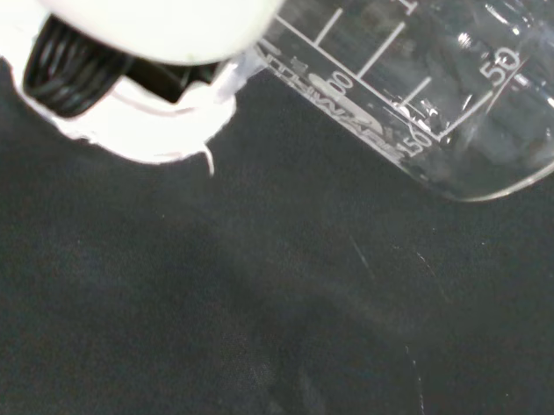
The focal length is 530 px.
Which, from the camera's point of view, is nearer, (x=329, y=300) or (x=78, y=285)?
(x=78, y=285)

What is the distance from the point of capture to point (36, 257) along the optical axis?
203mm

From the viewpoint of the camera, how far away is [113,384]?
20.4cm

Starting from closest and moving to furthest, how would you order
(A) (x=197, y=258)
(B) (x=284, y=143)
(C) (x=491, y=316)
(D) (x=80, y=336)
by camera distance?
(D) (x=80, y=336) < (A) (x=197, y=258) < (B) (x=284, y=143) < (C) (x=491, y=316)

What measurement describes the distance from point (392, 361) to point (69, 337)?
0.462ft

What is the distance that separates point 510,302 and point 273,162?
0.146 meters

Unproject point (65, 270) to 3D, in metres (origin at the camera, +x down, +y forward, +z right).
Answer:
(0.024, 0.205, -0.080)

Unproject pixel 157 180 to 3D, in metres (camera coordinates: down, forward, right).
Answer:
(-0.011, 0.225, -0.050)

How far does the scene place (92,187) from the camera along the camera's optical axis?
215 millimetres

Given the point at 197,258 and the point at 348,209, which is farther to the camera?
the point at 348,209

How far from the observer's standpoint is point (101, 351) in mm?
205

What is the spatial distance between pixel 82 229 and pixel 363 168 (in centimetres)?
13.2

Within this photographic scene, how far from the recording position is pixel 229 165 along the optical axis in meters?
0.238

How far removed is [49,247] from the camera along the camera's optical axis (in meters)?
0.205

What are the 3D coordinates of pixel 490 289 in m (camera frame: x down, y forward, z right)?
(0.042, 0.278, 0.110)

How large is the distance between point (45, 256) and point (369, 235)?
0.467 ft

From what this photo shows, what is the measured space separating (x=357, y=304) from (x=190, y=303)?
7.9 cm

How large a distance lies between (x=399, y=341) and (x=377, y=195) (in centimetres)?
7.1

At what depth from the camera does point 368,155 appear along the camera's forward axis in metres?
0.266

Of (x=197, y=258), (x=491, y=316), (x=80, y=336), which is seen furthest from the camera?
(x=491, y=316)

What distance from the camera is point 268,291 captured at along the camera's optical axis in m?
0.234

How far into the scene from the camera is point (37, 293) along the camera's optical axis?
200 millimetres

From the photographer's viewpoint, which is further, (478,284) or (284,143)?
(478,284)
